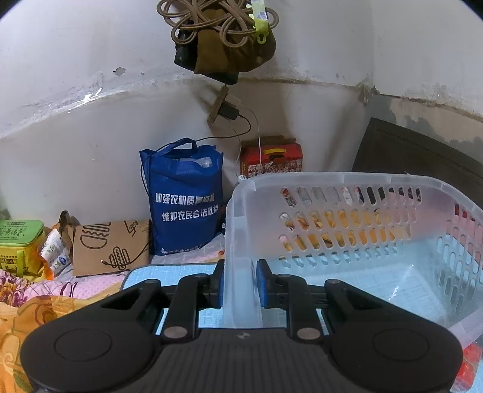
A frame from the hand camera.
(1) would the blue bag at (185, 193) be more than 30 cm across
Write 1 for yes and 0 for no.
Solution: 0
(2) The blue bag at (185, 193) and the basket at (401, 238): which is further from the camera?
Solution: The blue bag.
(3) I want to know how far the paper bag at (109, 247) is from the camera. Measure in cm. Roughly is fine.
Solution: About 68 cm.
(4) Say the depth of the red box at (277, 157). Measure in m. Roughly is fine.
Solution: About 0.86 m.
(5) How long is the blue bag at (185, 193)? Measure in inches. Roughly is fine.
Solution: About 15 in.
